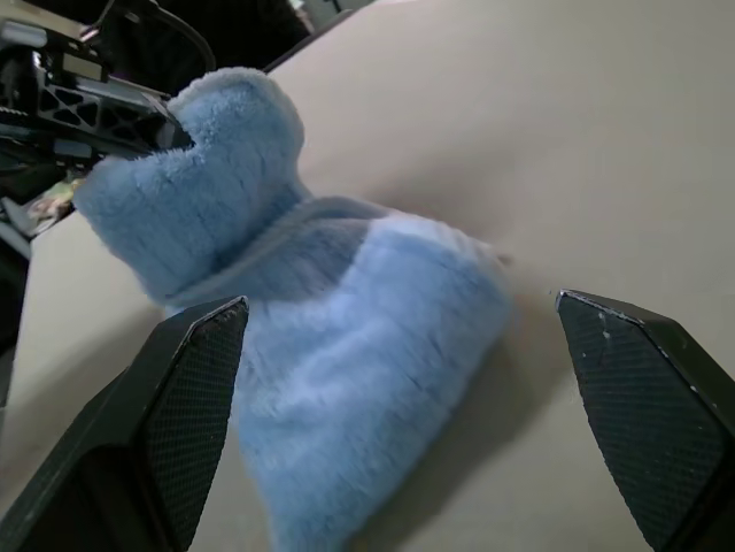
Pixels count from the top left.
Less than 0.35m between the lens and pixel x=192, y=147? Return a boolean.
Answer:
True
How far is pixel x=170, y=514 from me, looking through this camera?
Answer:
About 0.062m
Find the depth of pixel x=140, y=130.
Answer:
About 0.191m
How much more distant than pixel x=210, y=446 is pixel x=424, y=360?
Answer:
About 0.070m
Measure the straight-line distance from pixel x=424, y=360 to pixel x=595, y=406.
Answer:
About 0.067m
